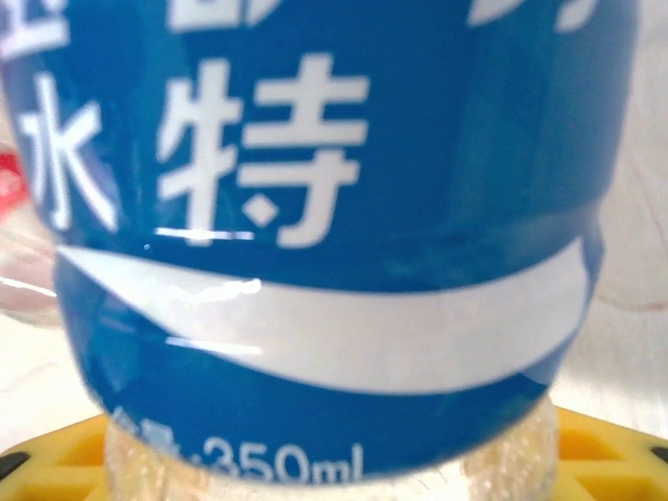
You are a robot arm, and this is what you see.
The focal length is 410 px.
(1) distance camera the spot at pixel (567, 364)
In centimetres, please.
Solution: That's 13.1 centimetres.
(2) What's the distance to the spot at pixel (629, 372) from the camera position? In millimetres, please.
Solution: About 125 millimetres.
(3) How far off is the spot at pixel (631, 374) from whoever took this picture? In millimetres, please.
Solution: About 125 millimetres.
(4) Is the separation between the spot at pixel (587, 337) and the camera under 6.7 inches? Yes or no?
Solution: Yes.
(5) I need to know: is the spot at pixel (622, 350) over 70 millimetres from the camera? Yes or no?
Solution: Yes.
